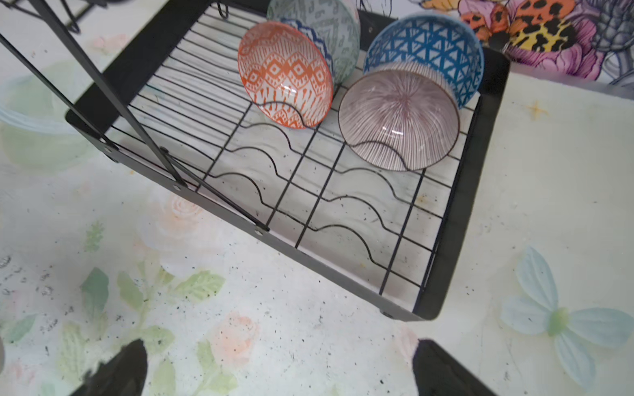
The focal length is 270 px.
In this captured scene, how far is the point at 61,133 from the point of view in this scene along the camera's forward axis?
33.2 cm

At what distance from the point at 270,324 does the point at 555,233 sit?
1.035ft

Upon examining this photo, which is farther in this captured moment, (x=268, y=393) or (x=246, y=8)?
(x=246, y=8)

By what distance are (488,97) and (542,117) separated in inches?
4.15

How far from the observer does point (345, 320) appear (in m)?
0.278

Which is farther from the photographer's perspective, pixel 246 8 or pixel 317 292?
pixel 246 8

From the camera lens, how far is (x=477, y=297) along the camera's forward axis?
0.974 feet

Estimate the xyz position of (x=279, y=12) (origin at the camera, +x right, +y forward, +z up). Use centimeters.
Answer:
(-4.7, 32.3, 20.6)

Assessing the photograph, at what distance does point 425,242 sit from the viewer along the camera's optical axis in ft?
0.951

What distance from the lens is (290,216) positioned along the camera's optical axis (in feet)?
0.939

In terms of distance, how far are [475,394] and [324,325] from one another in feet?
0.718

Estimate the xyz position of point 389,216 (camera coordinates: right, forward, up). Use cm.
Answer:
(7.3, 30.0, -1.9)

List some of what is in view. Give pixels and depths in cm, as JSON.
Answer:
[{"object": "pink-striped bowl", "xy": [399, 119], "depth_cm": 32.7}, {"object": "orange bowl", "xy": [285, 75], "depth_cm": 33.9}, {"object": "grey-green bowl", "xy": [320, 6], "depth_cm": 33.6}, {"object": "blue bowl", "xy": [425, 42], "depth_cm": 33.0}, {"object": "dish rack", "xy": [494, 85], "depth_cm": 33.3}]

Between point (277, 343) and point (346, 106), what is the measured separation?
9.34 inches

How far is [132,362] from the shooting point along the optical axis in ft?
0.250

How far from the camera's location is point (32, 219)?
11.32 inches

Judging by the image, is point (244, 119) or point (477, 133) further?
point (244, 119)

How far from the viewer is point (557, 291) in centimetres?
30.6
